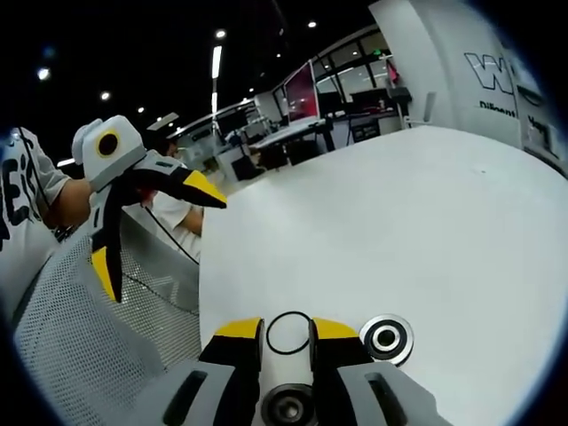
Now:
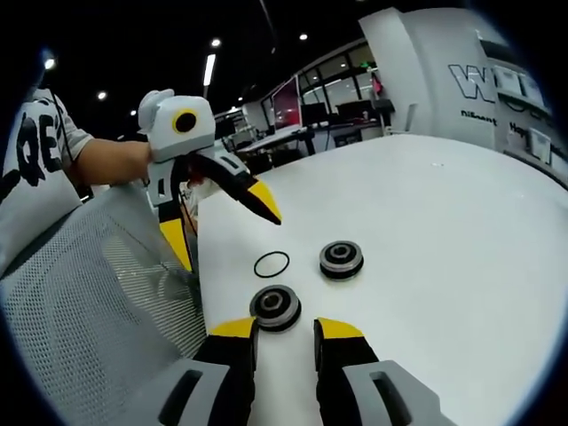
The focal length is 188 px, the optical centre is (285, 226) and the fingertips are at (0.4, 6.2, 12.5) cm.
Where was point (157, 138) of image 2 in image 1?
[89, 170]
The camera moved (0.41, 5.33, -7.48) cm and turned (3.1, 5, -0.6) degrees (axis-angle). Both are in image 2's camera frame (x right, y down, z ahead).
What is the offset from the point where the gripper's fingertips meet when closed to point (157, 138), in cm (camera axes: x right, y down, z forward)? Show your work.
Match in image 1: (89, 170)
Lens distortion: too large to triangulate
Depth by eye: about 13.7 cm
Right of the camera: about -12.5 cm
Down from the camera: about -8.5 cm
From the fingertips = (right, down, depth) - fingertips = (-12.5, -8.5, 13.7) - (0.4, 6.2, 12.5) = (-12.9, -14.7, 1.2) cm
Would closing now pinch that exact spot? no
